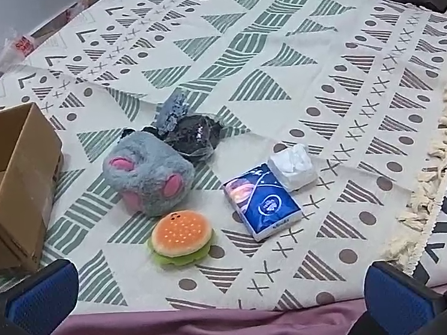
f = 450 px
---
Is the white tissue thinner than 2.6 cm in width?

No

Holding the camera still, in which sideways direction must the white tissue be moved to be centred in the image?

left

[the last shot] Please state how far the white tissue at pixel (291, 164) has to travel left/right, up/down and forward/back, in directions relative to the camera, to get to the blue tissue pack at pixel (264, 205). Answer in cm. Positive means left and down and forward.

(+2.9, +3.9, -2.2)

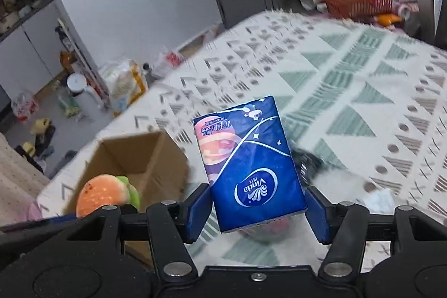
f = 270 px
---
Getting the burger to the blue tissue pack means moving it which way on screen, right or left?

right

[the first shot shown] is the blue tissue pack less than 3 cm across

No

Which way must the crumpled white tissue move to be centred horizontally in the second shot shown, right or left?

left

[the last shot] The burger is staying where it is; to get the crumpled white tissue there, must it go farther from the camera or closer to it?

closer

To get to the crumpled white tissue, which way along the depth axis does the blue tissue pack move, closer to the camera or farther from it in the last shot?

farther

